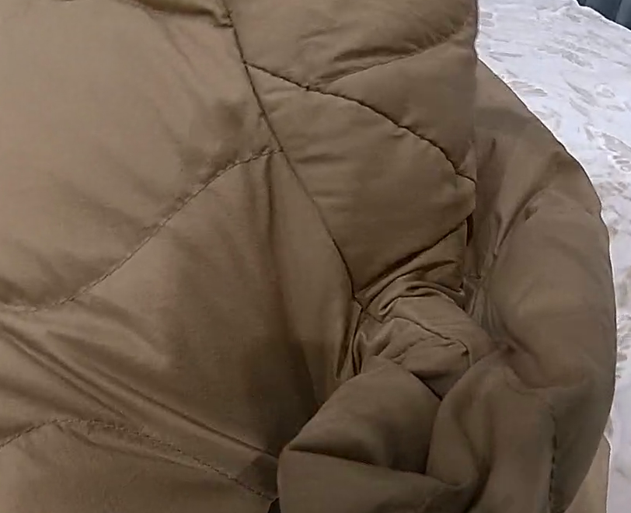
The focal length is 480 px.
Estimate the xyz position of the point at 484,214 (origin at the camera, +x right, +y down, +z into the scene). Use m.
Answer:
(0.044, -0.012, 0.123)

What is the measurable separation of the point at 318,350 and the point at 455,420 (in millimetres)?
44

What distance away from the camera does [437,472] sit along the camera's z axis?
0.069 meters

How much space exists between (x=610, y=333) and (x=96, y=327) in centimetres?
11.2

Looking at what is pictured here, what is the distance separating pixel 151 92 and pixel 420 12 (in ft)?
0.228

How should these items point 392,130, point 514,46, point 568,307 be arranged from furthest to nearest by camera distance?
point 514,46
point 392,130
point 568,307

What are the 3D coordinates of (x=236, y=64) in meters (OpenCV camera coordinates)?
(-0.022, -0.050, 0.117)

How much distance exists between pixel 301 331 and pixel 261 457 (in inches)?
1.20

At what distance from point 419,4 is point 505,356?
0.286 ft

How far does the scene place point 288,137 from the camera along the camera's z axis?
4.41 inches

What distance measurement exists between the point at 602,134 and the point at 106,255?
43.5 centimetres

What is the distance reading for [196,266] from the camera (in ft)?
0.347

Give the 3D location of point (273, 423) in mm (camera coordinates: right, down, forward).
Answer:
(-10, 38, 106)

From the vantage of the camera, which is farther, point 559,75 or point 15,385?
point 559,75

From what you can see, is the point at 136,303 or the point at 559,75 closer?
the point at 136,303

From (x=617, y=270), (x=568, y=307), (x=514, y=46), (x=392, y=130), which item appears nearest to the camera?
(x=568, y=307)

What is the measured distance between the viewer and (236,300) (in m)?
0.107

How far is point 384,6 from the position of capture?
0.108m

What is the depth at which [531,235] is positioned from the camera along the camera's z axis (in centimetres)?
10.7

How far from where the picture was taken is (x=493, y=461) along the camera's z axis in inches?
2.64

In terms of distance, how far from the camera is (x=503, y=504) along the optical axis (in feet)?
0.202

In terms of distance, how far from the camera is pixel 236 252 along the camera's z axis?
0.356 ft

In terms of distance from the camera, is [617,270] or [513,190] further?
[617,270]
